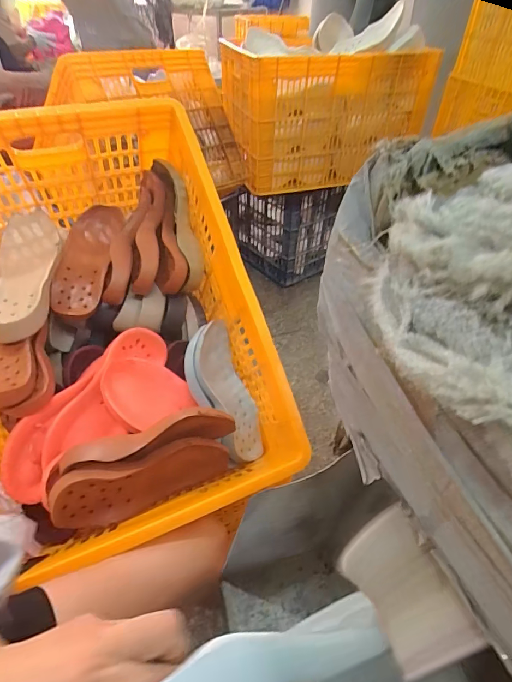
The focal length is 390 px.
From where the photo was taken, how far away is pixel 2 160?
0.650 metres

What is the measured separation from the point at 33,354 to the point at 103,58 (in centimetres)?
82.8

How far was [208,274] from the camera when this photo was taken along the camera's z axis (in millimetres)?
757

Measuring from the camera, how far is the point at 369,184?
222 mm

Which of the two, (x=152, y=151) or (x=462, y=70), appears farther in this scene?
(x=462, y=70)

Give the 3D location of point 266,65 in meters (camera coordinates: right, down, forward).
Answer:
(0.028, -0.734, 1.030)

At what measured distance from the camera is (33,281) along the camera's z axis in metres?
0.676

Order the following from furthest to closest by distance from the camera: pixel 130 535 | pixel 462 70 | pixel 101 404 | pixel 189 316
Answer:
pixel 462 70 → pixel 189 316 → pixel 101 404 → pixel 130 535

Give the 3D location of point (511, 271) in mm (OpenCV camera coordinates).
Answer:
(80, -22, 121)

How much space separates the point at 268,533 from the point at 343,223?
1.386ft

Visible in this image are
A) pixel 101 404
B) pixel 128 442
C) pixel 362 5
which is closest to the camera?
pixel 128 442

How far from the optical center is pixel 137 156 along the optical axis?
75.8 centimetres

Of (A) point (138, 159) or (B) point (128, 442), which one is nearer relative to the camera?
(B) point (128, 442)

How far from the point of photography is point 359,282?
203 mm

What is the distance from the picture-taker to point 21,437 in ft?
1.985

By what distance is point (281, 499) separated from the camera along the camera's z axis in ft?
1.490

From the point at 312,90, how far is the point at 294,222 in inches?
18.55

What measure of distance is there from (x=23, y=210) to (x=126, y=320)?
30.1cm

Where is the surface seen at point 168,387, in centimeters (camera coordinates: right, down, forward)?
(-15.4, 8.3, 68.6)

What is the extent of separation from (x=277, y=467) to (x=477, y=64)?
4.962ft

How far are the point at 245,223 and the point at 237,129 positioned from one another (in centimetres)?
45.9

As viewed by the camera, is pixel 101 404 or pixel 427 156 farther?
pixel 101 404

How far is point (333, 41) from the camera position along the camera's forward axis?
1.169 m
